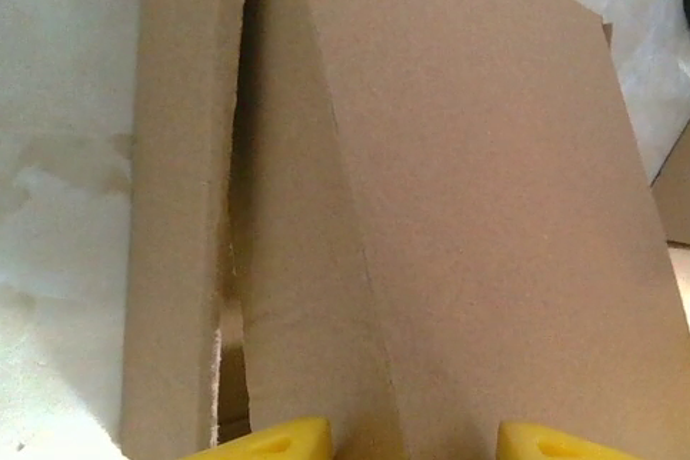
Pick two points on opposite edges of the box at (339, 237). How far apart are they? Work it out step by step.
Real size ≈ 15.7 cm
Edge pixels: (133, 237), (663, 237)
Size in the image = 663 − 133 = 530 px
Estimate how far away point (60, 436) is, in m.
0.146
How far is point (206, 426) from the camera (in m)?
0.119
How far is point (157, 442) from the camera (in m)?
0.137
